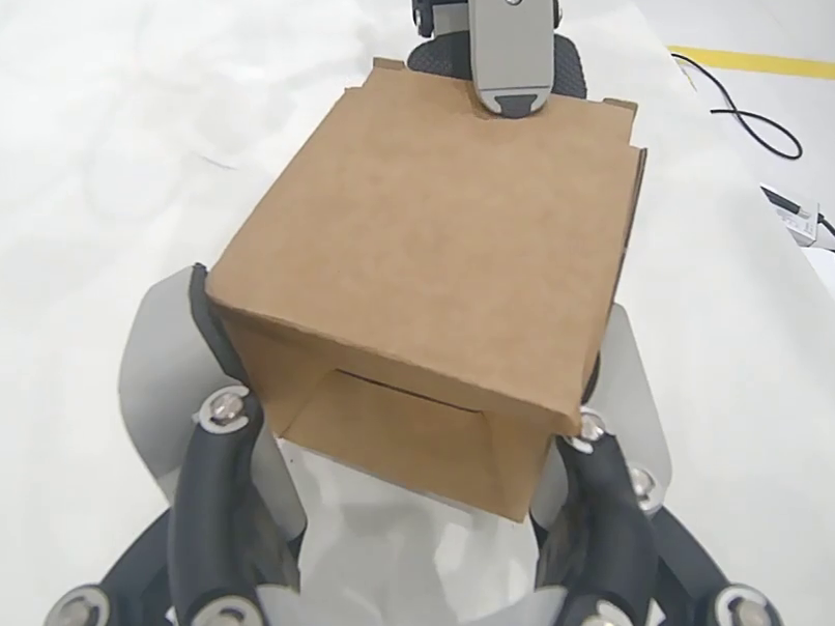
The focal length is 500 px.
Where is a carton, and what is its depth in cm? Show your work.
Pixel: (438, 248)
Edge pixels: (252, 213), (606, 322)
Size in the image = √((606 − 252)² + (322 − 213)²) = 370 px
Real size ≈ 7.8 cm
Depth = focal length × real size / size in the image = 500 × 7.8 / 370 = 10.5 cm
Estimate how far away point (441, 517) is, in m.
0.161
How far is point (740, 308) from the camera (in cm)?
23.4
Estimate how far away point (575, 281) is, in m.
0.098
